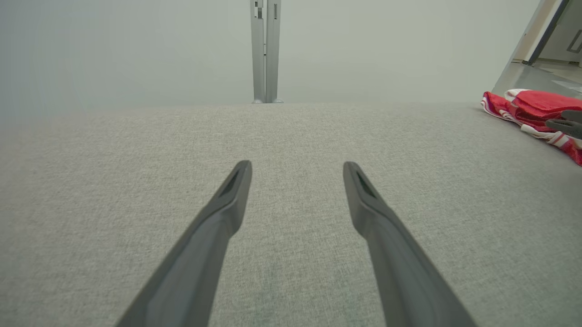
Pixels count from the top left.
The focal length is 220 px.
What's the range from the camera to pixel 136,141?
26.3 cm.

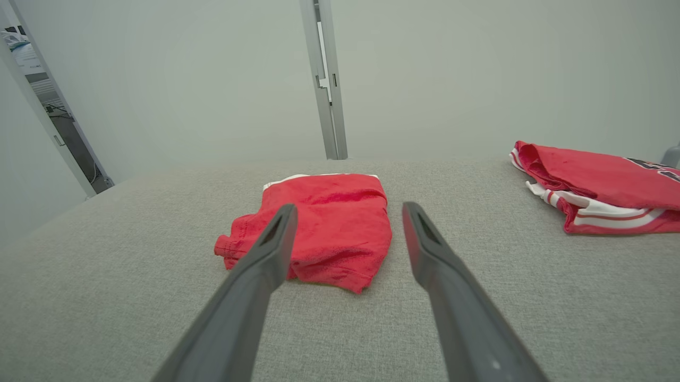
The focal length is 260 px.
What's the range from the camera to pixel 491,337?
5.7 cm.

